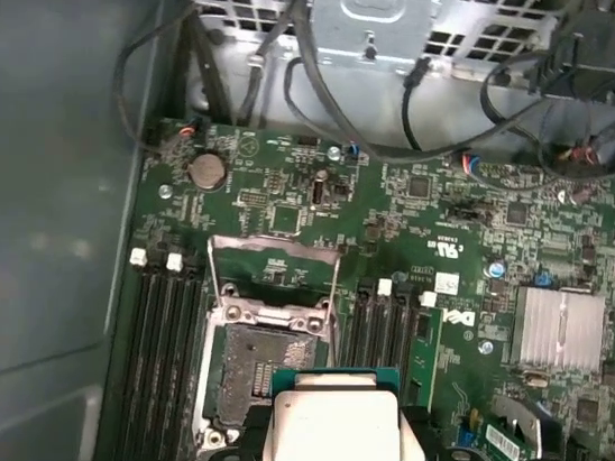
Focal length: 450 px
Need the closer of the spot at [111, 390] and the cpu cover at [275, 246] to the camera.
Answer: cpu cover at [275, 246]
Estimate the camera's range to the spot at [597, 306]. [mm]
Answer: 241
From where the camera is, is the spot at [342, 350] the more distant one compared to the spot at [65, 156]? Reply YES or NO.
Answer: YES
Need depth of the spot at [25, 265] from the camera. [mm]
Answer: 175
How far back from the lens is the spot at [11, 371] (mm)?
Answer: 174
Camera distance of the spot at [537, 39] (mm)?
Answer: 243
